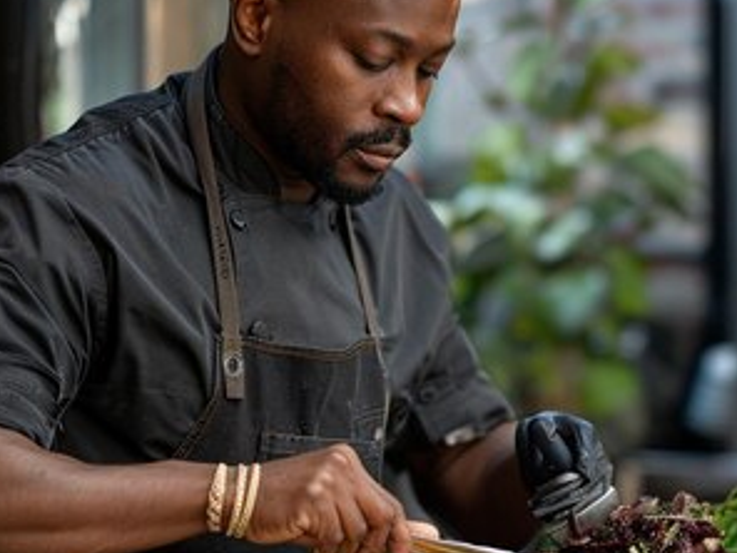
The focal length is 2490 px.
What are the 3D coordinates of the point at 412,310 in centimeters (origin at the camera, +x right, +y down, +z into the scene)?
(6, 5, 351)

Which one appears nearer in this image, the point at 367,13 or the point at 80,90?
the point at 367,13

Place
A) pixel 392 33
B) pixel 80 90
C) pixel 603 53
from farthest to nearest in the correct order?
pixel 603 53 → pixel 80 90 → pixel 392 33

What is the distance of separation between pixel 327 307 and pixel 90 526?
642 mm

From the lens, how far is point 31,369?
2882mm

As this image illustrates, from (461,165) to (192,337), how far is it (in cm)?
541

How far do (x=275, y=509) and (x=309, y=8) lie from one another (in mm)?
721

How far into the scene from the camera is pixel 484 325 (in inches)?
319

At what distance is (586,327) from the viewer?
7.72 metres

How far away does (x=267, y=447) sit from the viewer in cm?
319

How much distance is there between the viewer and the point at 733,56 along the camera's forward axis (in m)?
7.08

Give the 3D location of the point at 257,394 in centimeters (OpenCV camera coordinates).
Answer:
(-14, 15, 318)

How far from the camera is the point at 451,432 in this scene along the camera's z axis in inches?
140

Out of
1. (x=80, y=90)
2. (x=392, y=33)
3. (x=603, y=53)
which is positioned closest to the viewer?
(x=392, y=33)

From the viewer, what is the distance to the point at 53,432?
9.57 ft

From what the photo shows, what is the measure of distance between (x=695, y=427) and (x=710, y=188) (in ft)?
3.39

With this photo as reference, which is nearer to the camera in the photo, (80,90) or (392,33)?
(392,33)

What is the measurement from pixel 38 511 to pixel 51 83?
3.53 meters

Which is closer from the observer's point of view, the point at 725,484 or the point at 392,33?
the point at 392,33

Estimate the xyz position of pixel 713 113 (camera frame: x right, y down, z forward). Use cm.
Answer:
(110, -52, 790)

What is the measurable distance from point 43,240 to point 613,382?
15.8ft

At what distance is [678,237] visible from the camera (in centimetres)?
837

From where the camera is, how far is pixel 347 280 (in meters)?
3.35
